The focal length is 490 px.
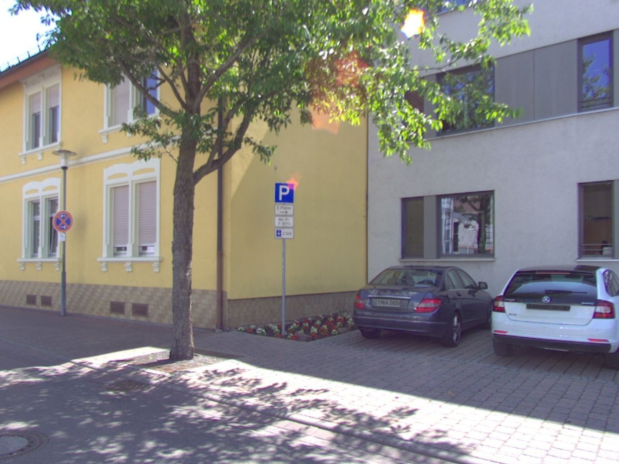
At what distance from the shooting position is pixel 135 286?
11.6 meters

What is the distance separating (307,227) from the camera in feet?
40.7

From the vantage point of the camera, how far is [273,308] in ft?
37.1

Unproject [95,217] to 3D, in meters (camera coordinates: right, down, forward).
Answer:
(-5.78, -0.37, 12.70)

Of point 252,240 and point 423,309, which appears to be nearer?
point 423,309

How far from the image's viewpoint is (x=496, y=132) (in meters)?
13.1

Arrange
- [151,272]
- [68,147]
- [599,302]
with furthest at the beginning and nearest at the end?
1. [68,147]
2. [151,272]
3. [599,302]

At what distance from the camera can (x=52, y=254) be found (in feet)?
47.6

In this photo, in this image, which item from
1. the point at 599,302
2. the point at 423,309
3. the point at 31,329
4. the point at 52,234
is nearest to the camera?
the point at 599,302

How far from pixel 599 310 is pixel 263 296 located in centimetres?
627

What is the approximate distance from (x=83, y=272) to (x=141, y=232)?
251 cm

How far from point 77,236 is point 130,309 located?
307 centimetres

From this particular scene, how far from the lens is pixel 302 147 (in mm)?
12322

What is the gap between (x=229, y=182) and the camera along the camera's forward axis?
401 inches

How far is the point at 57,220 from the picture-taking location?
12688 millimetres

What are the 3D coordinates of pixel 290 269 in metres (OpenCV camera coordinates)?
(-0.47, 0.88, 11.75)

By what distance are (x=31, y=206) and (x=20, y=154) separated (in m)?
1.68

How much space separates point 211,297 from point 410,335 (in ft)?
13.5

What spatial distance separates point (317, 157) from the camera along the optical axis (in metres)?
12.8

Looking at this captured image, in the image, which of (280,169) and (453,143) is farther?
(453,143)

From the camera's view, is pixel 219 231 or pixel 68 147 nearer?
pixel 219 231

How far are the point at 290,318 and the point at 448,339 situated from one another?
4.12 meters

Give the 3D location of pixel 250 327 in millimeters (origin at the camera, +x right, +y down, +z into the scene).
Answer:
(-1226, 1931, 10070)
